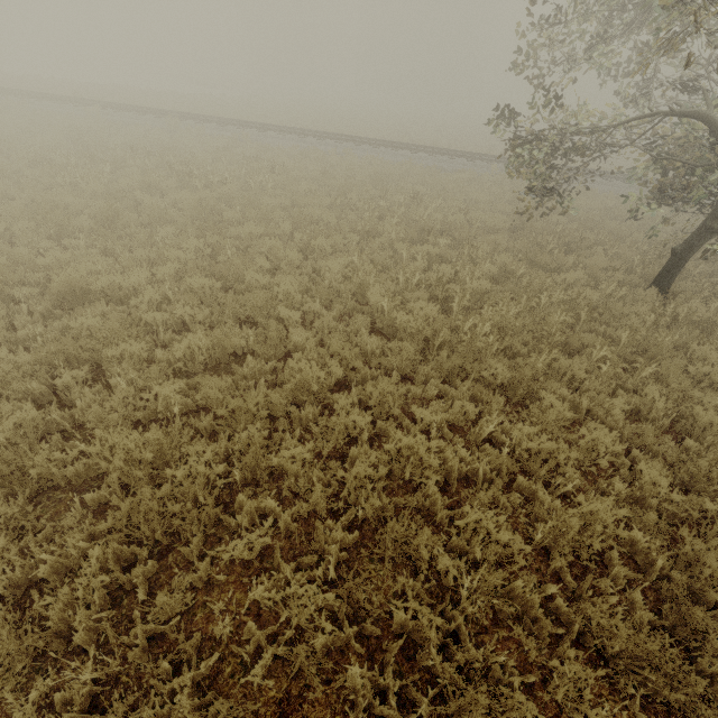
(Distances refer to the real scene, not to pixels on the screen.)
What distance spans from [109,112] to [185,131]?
19.1 feet

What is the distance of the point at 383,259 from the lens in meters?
9.12

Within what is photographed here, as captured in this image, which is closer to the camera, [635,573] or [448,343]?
[635,573]

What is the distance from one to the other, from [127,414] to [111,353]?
1086mm

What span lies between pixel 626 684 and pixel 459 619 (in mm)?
1636

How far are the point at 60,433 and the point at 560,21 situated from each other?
13.6m

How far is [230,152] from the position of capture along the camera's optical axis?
1652cm

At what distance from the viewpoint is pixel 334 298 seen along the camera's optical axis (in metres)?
7.61

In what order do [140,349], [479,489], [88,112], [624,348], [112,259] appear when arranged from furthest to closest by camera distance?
1. [88,112]
2. [112,259]
3. [624,348]
4. [140,349]
5. [479,489]

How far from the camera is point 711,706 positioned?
2.96 metres

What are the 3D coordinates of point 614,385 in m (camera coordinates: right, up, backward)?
(4.24, -0.44, -5.96)

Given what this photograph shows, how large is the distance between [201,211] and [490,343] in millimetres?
8811

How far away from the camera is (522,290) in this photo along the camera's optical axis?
8.19 meters

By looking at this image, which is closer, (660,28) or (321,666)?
(321,666)

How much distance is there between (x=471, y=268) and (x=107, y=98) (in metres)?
34.2

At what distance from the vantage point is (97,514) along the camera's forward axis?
12.8ft

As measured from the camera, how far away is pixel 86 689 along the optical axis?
106 inches

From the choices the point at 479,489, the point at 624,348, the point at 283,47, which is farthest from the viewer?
the point at 283,47

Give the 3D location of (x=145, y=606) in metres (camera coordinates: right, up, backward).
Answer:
(-1.80, -2.08, -3.03)

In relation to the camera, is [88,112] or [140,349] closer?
[140,349]

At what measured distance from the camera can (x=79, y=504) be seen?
12.5 feet
